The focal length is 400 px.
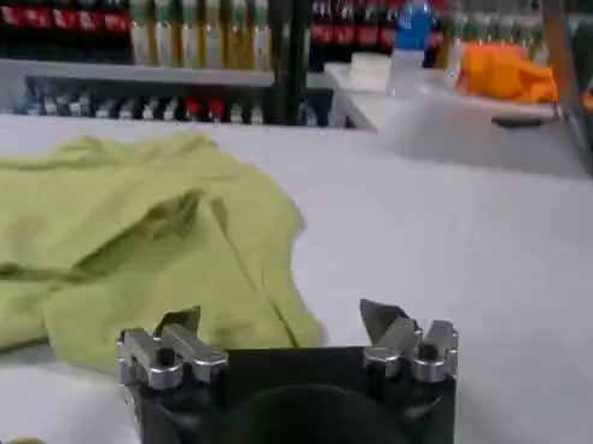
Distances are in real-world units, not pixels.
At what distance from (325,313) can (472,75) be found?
0.832 meters

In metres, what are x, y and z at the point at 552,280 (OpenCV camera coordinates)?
(0.204, 0.047, 0.328)

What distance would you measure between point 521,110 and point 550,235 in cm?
54.5

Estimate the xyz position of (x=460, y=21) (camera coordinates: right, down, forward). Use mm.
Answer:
(506, -621, 1270)

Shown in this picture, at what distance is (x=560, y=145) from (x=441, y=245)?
43.1cm

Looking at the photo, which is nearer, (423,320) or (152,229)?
(423,320)

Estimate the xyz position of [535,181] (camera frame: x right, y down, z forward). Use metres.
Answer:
(0.294, -0.049, 0.507)

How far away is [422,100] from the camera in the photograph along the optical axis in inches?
32.70

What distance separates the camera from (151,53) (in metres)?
1.188

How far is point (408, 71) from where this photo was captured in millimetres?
814

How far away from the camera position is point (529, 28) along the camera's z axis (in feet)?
4.304

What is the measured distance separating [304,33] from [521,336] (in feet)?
3.428

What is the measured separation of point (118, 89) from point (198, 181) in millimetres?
1210

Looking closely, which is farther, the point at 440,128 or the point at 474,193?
the point at 440,128

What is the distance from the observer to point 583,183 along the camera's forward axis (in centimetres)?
51.3

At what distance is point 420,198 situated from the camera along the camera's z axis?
43.8cm

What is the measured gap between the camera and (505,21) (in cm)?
129.6

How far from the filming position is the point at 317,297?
284 millimetres

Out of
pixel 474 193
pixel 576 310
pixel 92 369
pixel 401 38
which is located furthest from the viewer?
pixel 401 38

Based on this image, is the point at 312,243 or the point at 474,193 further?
the point at 474,193

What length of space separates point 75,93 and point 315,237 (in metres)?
1.355

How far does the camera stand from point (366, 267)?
321 millimetres

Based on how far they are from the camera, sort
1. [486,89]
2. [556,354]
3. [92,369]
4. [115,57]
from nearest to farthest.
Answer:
1. [92,369]
2. [556,354]
3. [486,89]
4. [115,57]
